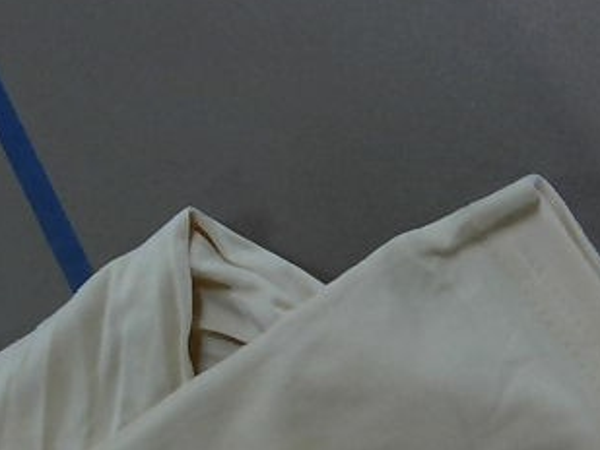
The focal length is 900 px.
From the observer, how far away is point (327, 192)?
0.906 ft

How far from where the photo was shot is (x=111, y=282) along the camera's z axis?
28.1 centimetres

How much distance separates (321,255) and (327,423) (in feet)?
0.165

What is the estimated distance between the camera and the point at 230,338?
278mm

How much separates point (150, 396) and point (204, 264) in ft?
0.146

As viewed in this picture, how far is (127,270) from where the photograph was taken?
280 mm

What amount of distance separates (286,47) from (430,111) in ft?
0.163

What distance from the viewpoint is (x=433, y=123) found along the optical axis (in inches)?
10.60

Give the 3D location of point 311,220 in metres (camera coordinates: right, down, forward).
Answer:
(0.003, -0.002, 0.277)

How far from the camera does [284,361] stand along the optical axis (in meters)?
0.265

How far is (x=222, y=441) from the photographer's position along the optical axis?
10.65 inches

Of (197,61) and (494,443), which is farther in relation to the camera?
(197,61)

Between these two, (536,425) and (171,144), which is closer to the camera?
(536,425)

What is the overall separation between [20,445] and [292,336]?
96mm

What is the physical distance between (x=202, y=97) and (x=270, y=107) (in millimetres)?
23

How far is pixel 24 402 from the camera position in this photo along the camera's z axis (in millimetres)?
283

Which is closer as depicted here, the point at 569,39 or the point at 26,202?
the point at 569,39

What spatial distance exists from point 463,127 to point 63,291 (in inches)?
5.47

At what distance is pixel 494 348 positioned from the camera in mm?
254

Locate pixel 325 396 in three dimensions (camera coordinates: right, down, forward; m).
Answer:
(0.007, 0.050, 0.263)

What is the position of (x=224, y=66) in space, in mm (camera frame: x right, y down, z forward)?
(-24, -51, 286)
